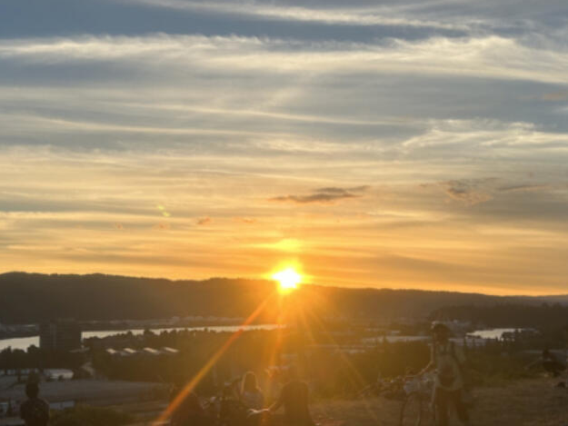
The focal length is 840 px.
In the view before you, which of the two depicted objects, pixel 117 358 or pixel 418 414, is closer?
pixel 418 414

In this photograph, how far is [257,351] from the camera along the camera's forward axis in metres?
53.5

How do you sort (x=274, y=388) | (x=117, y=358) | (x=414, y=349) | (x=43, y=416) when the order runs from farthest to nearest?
(x=117, y=358) → (x=414, y=349) → (x=274, y=388) → (x=43, y=416)

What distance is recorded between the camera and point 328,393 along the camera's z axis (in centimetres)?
2522

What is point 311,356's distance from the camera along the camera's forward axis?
37.5m

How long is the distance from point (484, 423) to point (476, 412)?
5.40 ft

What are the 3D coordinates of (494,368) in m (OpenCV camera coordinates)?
(7.48, 5.56, 30.40)

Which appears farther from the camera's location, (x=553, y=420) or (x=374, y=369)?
(x=374, y=369)

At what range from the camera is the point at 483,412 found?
18.5 m

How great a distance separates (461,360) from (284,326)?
145 feet

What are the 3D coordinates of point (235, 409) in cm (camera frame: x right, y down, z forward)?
(-88, 356, 1504)

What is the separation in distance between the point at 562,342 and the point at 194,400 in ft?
147

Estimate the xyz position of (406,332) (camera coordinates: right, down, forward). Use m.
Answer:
(11.44, 11.31, 79.52)

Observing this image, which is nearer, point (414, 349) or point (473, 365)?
point (473, 365)

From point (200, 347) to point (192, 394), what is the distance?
203ft

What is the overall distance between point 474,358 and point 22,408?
22.4 meters

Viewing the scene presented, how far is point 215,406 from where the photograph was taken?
15867 millimetres

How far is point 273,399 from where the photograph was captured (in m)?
18.1

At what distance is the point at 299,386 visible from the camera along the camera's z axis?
646 inches

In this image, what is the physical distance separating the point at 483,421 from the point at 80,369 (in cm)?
6254

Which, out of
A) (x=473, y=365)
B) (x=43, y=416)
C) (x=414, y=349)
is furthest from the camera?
(x=414, y=349)

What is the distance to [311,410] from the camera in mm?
19070

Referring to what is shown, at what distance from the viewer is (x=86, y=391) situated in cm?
4609
